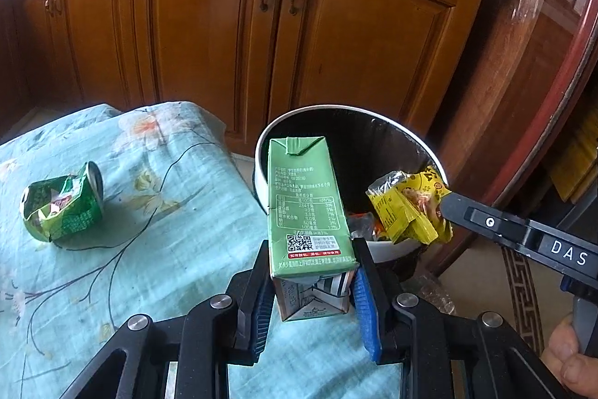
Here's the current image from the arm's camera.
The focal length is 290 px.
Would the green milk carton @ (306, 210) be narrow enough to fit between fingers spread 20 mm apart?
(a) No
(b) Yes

a

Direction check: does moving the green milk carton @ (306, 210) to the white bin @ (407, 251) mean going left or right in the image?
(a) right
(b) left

a

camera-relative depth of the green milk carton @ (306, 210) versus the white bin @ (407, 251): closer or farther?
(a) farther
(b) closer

b

